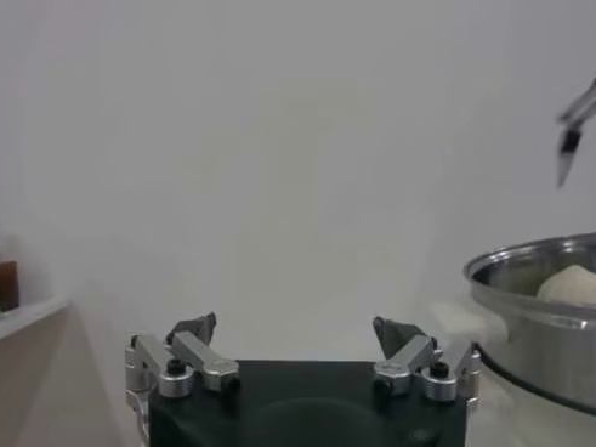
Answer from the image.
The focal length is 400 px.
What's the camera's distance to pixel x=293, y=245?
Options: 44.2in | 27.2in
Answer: 27.2in
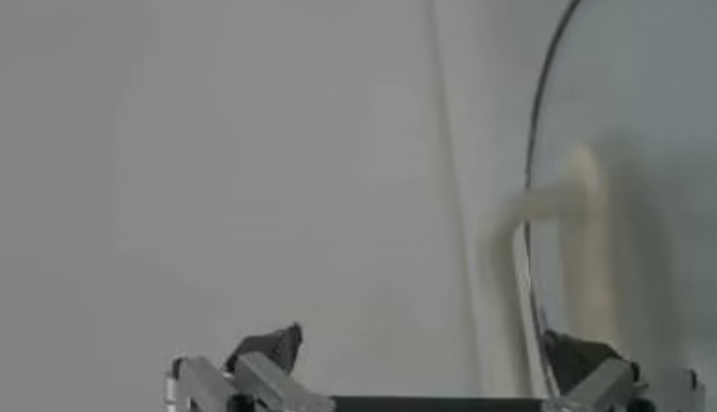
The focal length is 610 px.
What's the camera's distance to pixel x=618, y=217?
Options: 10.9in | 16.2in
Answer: 10.9in
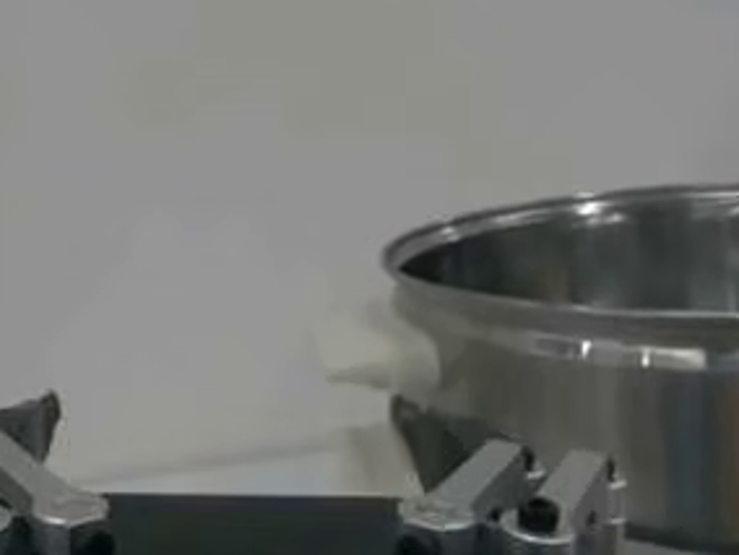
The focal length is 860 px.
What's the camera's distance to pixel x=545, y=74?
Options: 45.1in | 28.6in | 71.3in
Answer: 28.6in
